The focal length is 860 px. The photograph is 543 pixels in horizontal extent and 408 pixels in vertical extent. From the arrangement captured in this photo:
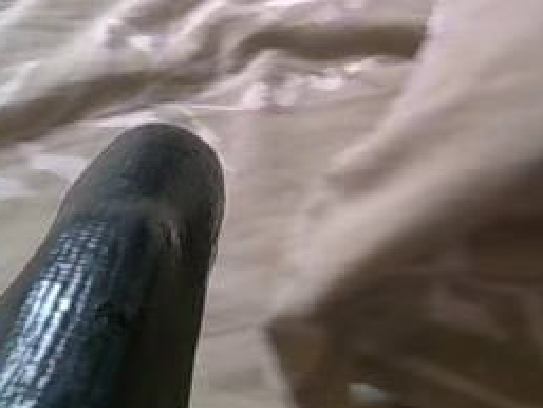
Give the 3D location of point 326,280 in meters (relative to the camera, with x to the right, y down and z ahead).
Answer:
(0.017, 0.023, 0.265)

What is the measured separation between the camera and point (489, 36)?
0.24m

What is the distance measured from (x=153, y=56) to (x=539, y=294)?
213mm

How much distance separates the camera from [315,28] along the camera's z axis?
0.40m

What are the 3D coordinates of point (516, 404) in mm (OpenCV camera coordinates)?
(81, 66, 282)

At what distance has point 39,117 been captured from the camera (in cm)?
38.6

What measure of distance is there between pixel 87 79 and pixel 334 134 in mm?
117

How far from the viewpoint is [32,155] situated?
376 millimetres

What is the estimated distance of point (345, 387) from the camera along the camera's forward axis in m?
0.30

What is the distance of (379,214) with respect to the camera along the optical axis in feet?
0.83

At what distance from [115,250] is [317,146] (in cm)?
29.7

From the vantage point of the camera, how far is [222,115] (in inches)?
14.94

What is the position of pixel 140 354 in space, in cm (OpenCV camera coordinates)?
(-1.0, 1.1, 6.8)

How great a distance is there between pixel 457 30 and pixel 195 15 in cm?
18.8

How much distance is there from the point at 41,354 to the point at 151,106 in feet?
1.08

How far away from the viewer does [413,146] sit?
0.823 ft

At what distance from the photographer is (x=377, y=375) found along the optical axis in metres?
0.29
